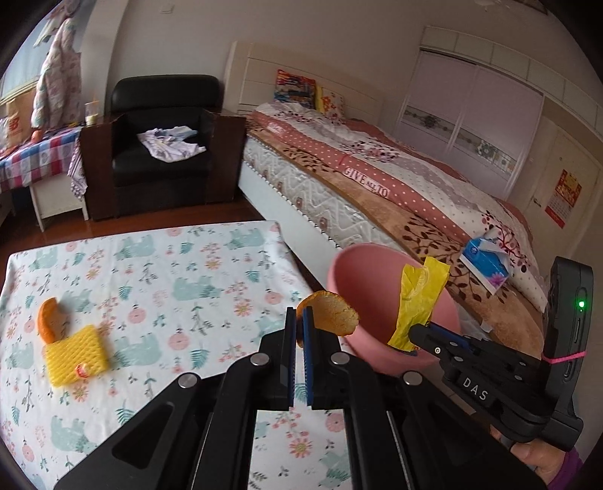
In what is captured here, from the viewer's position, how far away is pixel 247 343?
233mm

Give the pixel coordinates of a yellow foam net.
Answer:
[75,352]

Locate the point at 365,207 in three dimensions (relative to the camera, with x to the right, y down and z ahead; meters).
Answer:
(0.188, -0.142, 0.649)

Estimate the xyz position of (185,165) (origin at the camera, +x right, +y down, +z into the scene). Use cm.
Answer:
(-58.7, -46.7, 102.4)

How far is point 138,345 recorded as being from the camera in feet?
0.614

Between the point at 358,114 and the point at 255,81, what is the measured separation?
1.209 metres

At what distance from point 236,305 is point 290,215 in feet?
2.460

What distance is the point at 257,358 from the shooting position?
78 mm

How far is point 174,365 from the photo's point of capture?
0.188 meters

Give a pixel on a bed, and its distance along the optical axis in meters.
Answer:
(395,177), 0.636 meters

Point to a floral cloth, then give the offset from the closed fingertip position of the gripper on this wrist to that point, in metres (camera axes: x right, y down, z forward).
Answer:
(170, 271), offset (-0.172, -0.014, 0.144)

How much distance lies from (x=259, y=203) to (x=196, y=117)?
0.841 m

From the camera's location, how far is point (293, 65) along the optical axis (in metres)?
1.426

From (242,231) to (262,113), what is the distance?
119.6 centimetres

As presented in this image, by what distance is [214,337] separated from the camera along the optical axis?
22.7cm

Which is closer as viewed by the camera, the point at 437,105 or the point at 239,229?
the point at 239,229

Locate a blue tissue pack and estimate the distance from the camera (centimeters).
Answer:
(484, 260), 42.3 centimeters

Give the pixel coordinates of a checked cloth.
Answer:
(34, 155)

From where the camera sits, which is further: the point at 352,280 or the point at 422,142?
the point at 422,142

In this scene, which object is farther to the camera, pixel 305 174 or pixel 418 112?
pixel 418 112

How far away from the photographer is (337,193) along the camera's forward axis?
0.729 m

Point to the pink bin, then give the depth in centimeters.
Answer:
(361,271), 40.2 centimeters

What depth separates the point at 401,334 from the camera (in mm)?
192
